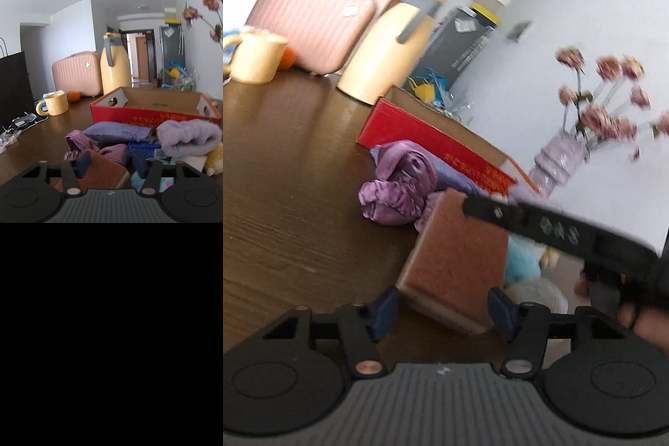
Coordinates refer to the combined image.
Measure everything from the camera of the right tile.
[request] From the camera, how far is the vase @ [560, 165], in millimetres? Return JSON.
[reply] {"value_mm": 715}
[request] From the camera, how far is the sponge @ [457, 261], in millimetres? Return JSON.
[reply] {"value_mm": 174}
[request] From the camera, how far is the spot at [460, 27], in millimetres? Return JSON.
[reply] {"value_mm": 2356}
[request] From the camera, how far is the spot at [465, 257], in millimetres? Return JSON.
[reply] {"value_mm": 178}
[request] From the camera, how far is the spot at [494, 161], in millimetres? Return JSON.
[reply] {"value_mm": 607}
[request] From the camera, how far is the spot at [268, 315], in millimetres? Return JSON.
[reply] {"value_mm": 103}
